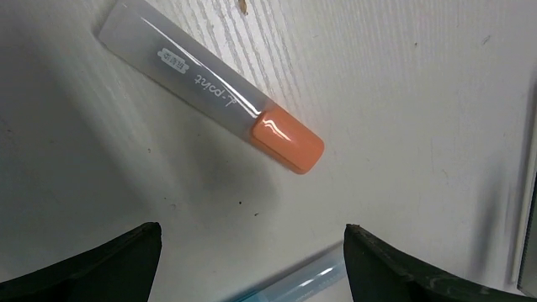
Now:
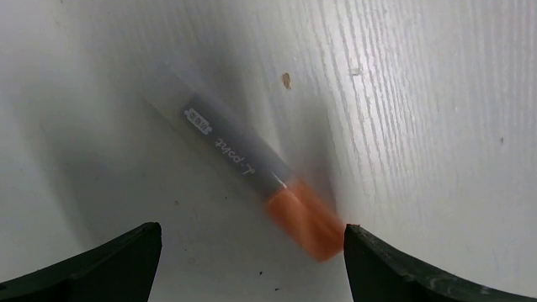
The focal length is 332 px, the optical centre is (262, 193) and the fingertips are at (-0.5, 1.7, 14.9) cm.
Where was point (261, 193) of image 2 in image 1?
[243, 121]
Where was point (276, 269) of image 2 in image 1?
[255, 194]
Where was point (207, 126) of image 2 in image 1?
[184, 64]
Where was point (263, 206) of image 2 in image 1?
[245, 135]
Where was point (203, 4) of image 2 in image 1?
out of view
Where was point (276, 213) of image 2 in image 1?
[260, 138]
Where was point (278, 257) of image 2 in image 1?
[255, 184]
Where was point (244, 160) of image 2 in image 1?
[225, 92]
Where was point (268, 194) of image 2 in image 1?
[250, 122]
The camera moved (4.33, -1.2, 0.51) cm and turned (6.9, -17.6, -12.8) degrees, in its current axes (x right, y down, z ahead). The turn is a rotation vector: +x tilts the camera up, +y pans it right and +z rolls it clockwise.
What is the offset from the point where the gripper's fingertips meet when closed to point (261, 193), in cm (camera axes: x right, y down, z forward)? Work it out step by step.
Match in image 1: (243, 121)
Lens distortion: small
Without the rotation = (243, 121) rotated by (-6.9, 17.6, 12.8) degrees = (358, 169)
Parallax in x = 358 - 261 = 97 px
Pixels from centre = 358 - 262 = 96 px
Depth = (focal length * move right - pixels from centre * move ahead) / parallax = (332 * 4.33 - 96 * 0.51) / 97 = (1437.56 - 48.96) / 97 = 1388.6 / 97 = 14.3 cm
Right of the camera = (x - centre x) * depth / focal length = (261 - 262) * 14.3 / 332 = 0.0 cm
Down from the camera = (y - centre y) * depth / focal length = (193 - 193) * 14.3 / 332 = 0.0 cm
From the fingertips = (right, down, depth) - fingertips = (0.0, 0.0, 14.3) - (-0.5, 1.7, 14.9) = (0.5, -1.7, -0.6) cm
Would the fingertips close on that exact spot? maybe
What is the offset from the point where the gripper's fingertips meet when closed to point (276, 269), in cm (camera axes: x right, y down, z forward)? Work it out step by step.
Match in image 1: (255, 194)
Lens distortion: small
Without the rotation = (255, 194) rotated by (-6.9, 17.6, 12.8) degrees = (355, 245)
Parallax in x = 355 - 276 = 79 px
Pixels from centre = 355 - 262 = 93 px
Depth = (focal length * move right - pixels from centre * move ahead) / parallax = (332 * 4.33 - 93 * 0.51) / 79 = (1437.56 - 47.43) / 79 = 1390.13 / 79 = 17.6 cm
Right of the camera = (x - centre x) * depth / focal length = (276 - 262) * 17.6 / 332 = 0.7 cm
Down from the camera = (y - centre y) * depth / focal length = (269 - 193) * 17.6 / 332 = 4.0 cm
From the fingertips = (right, down, depth) - fingertips = (0.7, 4.0, 17.6) - (-0.5, 1.7, 14.9) = (1.2, 2.3, 2.7) cm
Would the fingertips close on that exact spot? no
